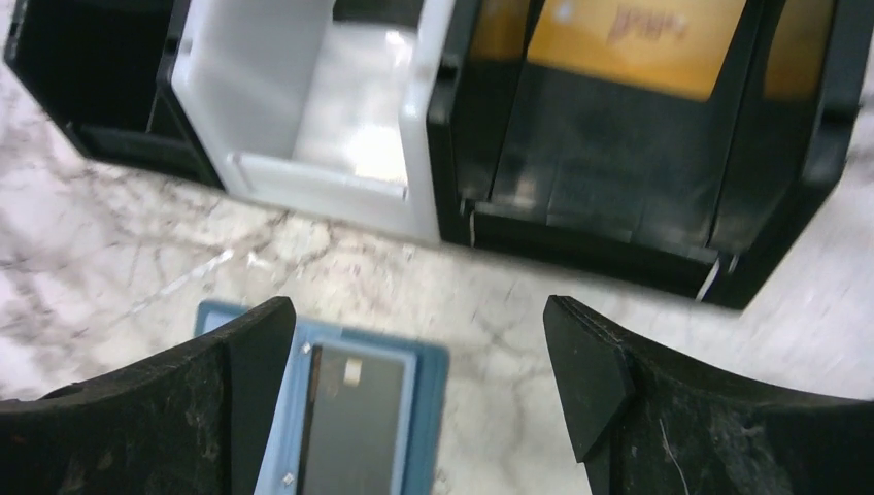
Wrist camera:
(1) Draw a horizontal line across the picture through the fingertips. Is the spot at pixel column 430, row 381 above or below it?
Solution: In the picture, the spot at pixel column 430, row 381 is below the fingertips.
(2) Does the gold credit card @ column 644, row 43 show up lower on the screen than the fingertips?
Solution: No.
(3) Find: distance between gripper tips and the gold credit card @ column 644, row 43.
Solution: That's about 0.171 m.
